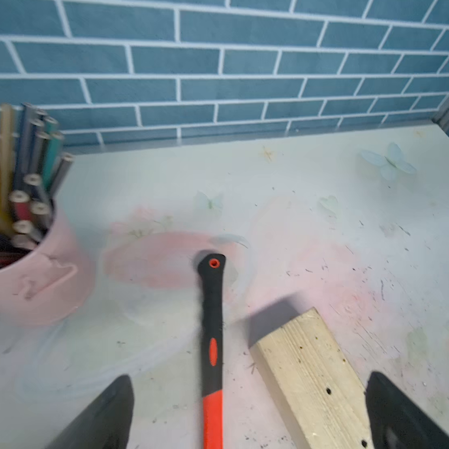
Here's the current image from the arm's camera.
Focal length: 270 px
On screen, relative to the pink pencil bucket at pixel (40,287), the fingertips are lower.
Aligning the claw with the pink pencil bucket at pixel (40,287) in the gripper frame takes 6.9 in to the left and 2.4 in down.
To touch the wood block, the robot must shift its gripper 2.5 in to the right, 6.4 in down and 4.4 in forward.
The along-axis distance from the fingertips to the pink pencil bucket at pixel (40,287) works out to 4.7 in.
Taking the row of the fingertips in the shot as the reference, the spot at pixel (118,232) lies above it.
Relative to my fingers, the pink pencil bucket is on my left.
